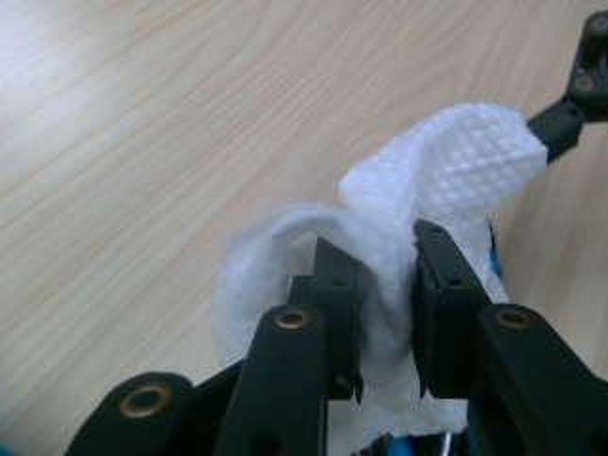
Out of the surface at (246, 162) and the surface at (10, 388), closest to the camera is the surface at (10, 388).
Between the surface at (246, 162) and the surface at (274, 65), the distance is eight centimetres.
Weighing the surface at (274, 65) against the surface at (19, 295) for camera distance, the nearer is the surface at (19, 295).
